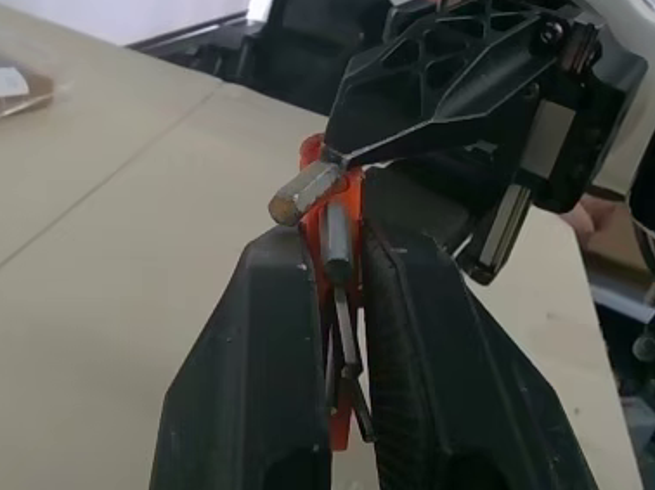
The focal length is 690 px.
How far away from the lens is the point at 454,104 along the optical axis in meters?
0.113

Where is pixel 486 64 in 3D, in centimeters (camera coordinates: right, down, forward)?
(2.9, -3.3, 12.6)

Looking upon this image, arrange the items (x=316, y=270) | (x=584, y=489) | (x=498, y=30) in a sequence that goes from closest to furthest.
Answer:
(x=584, y=489)
(x=316, y=270)
(x=498, y=30)

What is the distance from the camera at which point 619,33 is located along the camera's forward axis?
16.1 centimetres

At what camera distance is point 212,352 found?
69 mm

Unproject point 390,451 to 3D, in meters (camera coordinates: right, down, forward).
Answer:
(0.006, 0.021, 0.073)

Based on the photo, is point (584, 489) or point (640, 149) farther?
point (640, 149)

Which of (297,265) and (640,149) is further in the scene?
(640,149)

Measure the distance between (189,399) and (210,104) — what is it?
65.0cm

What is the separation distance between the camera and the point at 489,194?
0.173 m

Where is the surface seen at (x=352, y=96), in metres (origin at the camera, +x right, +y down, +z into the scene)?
(0.004, -0.023, 0.105)

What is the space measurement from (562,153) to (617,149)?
0.051ft

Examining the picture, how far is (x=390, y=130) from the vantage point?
102 millimetres

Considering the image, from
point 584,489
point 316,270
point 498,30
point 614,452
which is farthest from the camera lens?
point 614,452

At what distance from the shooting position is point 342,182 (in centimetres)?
9.6

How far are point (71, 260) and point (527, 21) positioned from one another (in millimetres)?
339

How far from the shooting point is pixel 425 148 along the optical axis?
0.358 feet

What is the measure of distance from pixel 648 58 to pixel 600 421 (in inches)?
13.49

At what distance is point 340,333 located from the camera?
8.5 centimetres

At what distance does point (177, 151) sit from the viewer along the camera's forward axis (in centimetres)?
57.5

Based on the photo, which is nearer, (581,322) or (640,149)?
(640,149)

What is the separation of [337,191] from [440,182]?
0.083 m

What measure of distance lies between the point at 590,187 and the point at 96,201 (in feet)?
1.230
